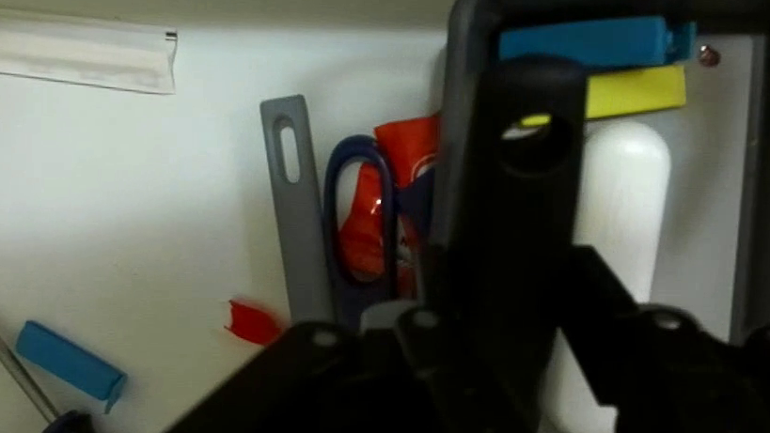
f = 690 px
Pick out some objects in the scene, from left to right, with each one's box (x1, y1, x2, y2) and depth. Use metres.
1. blue plastic clip: [16, 320, 127, 413], 0.325 m
2. gray plastic handle: [260, 95, 335, 324], 0.278 m
3. scissors: [322, 135, 433, 331], 0.275 m
4. blue plastic clip: [498, 16, 697, 70], 0.209 m

